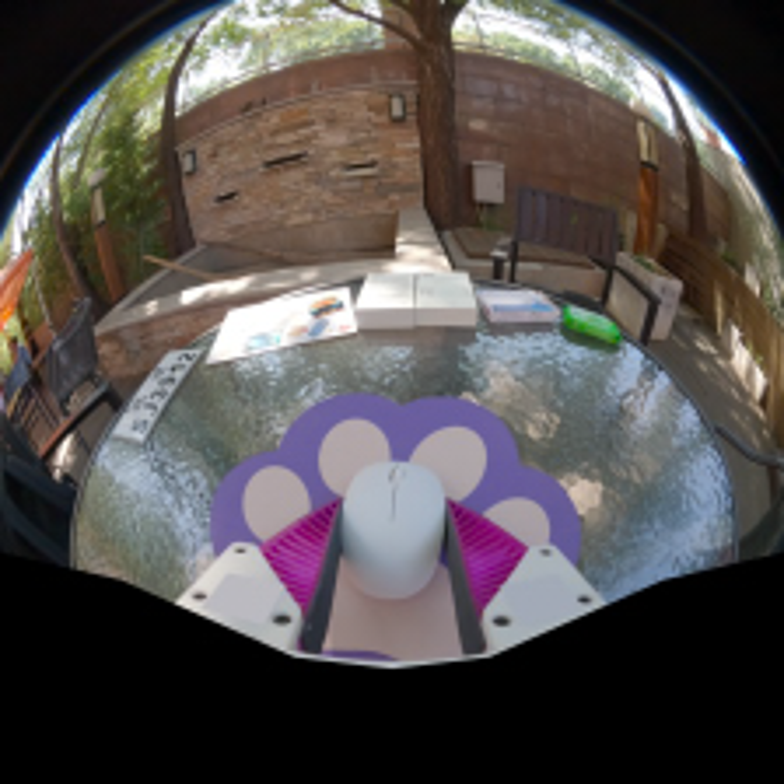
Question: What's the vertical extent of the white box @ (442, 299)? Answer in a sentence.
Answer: It stands 1.1 in high.

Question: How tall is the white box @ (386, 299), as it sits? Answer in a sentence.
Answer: It's 1.2 in tall.

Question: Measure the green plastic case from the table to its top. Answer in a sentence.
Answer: It stands 0.9 in high.

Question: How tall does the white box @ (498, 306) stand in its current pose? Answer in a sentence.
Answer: I'd say 0.7 in.

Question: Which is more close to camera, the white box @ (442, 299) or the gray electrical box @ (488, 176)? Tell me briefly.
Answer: Going with the white box.

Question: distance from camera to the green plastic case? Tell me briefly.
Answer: 13.4 in from the camera.

